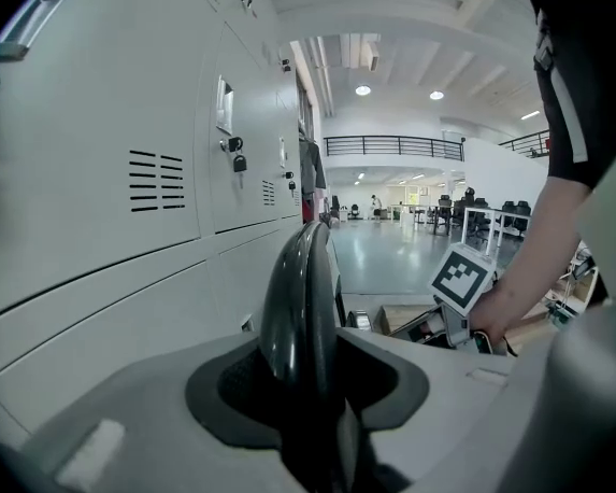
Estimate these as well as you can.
In this photo, does the surface at (288, 128) lie less than 1000 mm from the point the shot was taken from? Reply YES or NO.
YES
how far away is the surface at (221, 290) from the camera in this shot
Reply in plain English.
Estimated at 227 mm.
In this picture, how far from the camera is the surface at (214, 259)? Reply in plain English.
213 mm from the camera.
does the camera sit more than 3000 mm from the surface at (342, 110)
Reply YES or NO.
YES
Roughly how far is the surface at (342, 110) from the surface at (357, 113) in the actual scene? Reply in plain English.
Somewhere around 621 mm.
How far into the scene is the surface at (357, 113), counting from the camera? Reply in plain English.
5383 mm from the camera.
i need the depth for the surface at (395, 309)
Reply in plain English.
It's 1161 mm away.
What's the straight distance from the surface at (246, 122) over to the surface at (221, 290)? Reply in plain English.
I'd say 322 mm.
